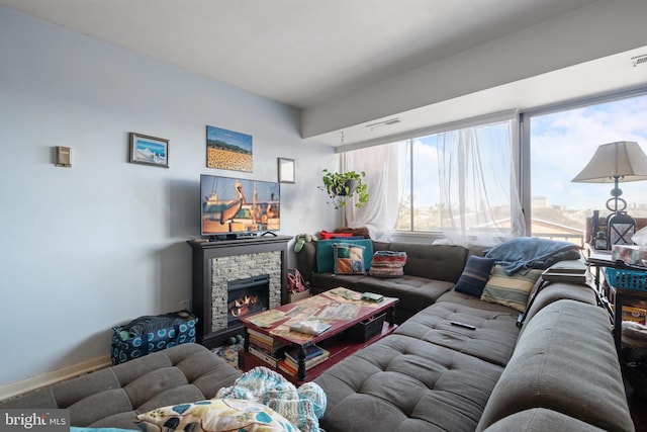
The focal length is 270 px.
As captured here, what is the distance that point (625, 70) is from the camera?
2.03 m

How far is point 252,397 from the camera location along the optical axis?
34.9 inches

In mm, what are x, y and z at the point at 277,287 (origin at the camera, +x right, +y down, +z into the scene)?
(-528, 824, 3131)

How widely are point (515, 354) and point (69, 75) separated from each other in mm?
3253

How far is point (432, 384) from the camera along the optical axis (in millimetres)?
1201

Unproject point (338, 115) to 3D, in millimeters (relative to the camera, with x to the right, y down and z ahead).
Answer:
(185, -1261, 3436)

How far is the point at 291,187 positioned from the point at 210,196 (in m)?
1.26

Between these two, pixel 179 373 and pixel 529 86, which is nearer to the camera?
pixel 179 373

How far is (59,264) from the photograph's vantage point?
6.68ft

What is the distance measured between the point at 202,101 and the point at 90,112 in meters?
0.96

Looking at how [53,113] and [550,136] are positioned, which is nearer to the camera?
[53,113]

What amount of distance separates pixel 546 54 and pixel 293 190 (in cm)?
281

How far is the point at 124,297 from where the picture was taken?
2.33 meters

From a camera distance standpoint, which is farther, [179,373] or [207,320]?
[207,320]

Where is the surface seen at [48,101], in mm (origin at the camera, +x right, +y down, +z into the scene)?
(-2035, -844, 2014)

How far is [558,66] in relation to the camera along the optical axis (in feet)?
6.57

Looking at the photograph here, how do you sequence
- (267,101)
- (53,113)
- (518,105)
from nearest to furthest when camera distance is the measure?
1. (53,113)
2. (518,105)
3. (267,101)

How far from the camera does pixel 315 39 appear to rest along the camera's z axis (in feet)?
7.43

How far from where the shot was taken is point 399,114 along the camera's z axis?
9.64 feet

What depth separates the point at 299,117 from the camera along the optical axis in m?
3.83

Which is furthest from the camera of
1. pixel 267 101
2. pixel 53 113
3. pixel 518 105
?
pixel 267 101

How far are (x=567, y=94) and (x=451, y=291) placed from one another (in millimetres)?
2069

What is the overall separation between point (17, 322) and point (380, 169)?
3848mm
